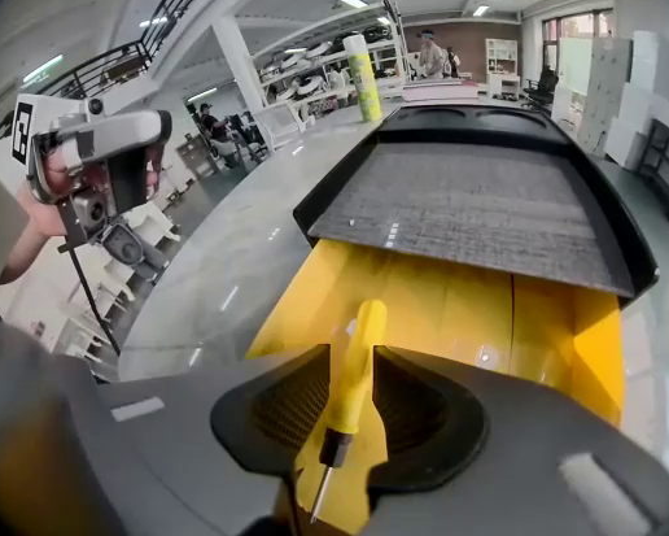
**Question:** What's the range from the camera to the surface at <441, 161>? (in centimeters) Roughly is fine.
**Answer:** 13 cm or so.

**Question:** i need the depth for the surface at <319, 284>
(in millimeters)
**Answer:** Its depth is about 150 mm.

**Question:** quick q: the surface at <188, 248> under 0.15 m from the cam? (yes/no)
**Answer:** no

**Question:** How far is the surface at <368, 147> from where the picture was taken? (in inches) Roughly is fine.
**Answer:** Around 7 in.

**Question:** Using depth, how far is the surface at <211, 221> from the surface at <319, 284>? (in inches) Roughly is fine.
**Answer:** Somewhere around 13 in.

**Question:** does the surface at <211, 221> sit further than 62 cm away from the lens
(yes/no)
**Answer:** no

